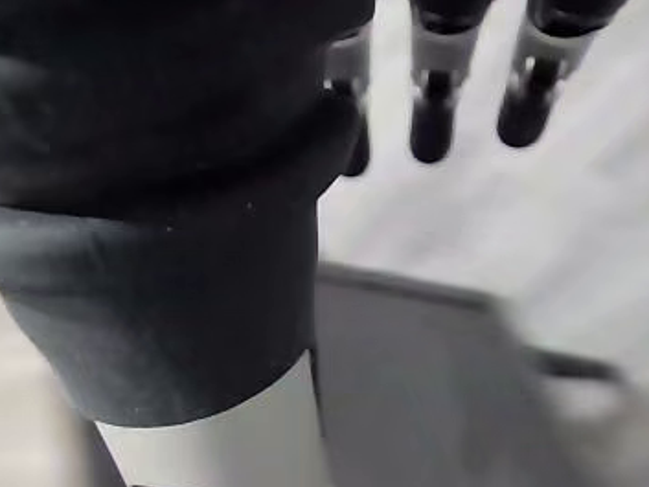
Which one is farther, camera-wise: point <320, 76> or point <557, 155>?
point <557, 155>
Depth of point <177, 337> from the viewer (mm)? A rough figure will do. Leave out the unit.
66
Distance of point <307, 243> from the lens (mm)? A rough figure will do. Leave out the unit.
73
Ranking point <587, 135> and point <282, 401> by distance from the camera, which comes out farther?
point <587, 135>
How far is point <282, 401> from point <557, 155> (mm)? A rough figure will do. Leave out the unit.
743
